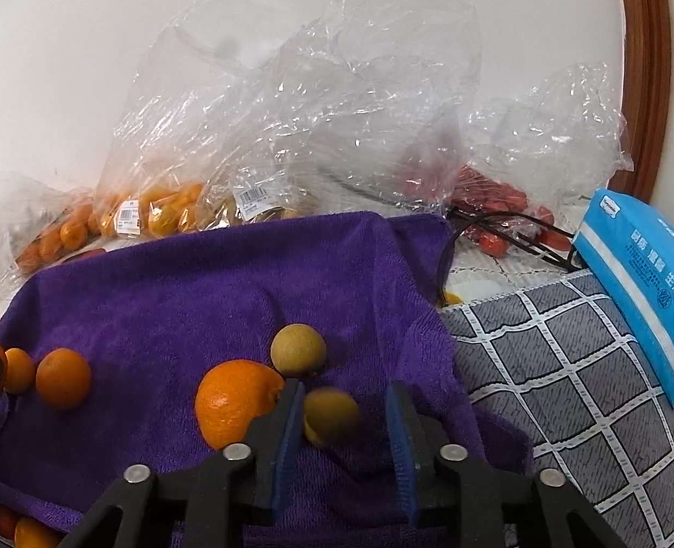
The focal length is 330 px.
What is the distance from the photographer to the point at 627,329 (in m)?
0.148

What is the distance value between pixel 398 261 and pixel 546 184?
21.8 centimetres

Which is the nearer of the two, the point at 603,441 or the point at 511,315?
the point at 603,441

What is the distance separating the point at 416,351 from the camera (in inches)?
5.19

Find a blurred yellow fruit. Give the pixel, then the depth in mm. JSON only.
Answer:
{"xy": [331, 415], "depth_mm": 117}

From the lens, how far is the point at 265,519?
58 millimetres

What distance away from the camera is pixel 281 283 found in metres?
0.224

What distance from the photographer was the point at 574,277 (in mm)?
199

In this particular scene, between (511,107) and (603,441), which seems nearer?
(603,441)

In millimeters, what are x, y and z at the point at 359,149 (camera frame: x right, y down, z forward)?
(17, -94, 239)

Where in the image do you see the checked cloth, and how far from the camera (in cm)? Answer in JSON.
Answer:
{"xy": [582, 369], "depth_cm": 14.3}

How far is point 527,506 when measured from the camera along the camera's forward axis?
0.179ft

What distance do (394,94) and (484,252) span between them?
14.1 cm

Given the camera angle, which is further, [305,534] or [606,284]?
[606,284]

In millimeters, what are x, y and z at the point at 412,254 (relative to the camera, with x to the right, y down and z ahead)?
(55, -15, 241)

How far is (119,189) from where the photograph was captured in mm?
318

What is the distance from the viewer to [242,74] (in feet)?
0.959

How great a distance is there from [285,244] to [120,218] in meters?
0.231

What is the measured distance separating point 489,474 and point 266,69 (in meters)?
0.347

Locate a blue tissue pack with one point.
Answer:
(663,294)
